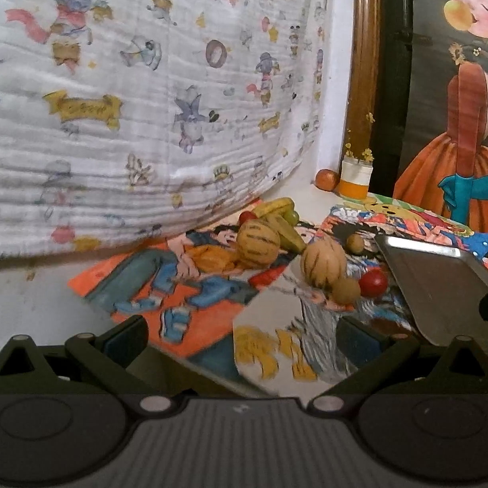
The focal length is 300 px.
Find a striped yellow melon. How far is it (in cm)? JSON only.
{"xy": [323, 259], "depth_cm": 28.8}
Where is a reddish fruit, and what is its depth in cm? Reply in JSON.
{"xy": [372, 282], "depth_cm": 28.5}
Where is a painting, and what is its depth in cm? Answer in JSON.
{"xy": [476, 142], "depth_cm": 72.4}
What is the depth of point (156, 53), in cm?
22.4
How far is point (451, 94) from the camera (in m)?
0.715
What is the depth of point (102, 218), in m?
0.248
